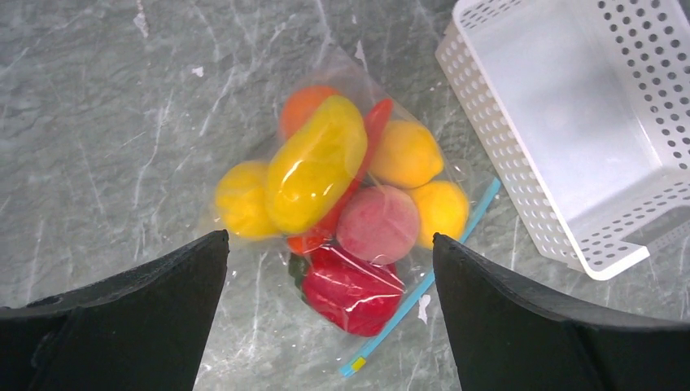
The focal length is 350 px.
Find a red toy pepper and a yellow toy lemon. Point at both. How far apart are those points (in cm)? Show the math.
Red toy pepper: pixel (353, 288), depth ≈ 31.8 cm
Yellow toy lemon: pixel (408, 159), depth ≈ 33.2 cm
Offset in the image plane ≈ 13.0 cm
Depth offset = 33.2 - 31.8 = 1.4 cm
Total distance = √(offset in the image plane² + depth offset²) = √(13.0² + 1.4²) = 13.1 cm
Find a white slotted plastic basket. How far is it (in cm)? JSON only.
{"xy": [566, 69], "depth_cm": 41.4}
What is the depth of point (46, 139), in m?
0.365
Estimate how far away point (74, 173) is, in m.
0.367
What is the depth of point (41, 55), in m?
0.365
